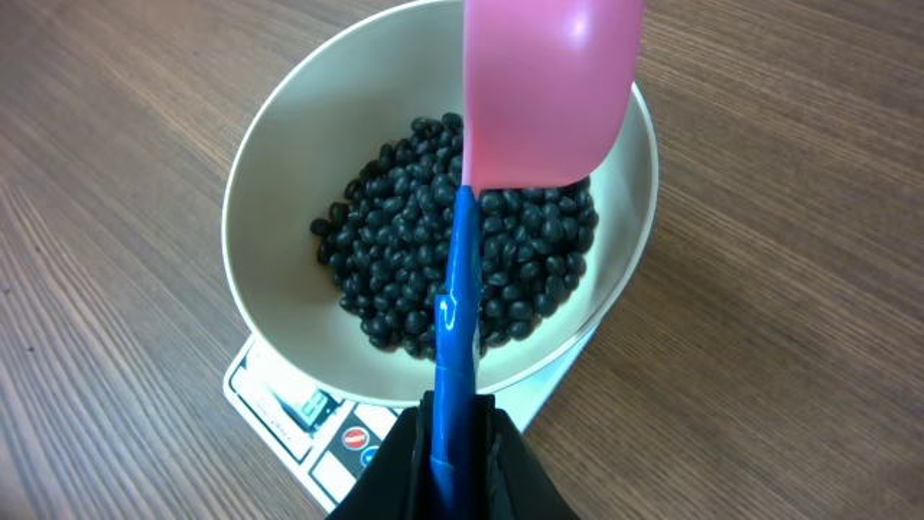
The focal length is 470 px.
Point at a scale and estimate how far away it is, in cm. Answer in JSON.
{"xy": [322, 431], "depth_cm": 24.2}
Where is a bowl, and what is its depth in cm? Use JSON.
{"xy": [380, 78], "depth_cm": 22.8}
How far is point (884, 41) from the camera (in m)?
0.25
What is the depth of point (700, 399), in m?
0.22
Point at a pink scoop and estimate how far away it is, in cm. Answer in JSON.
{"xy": [550, 48], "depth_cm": 10.1}
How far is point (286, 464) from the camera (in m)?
0.24
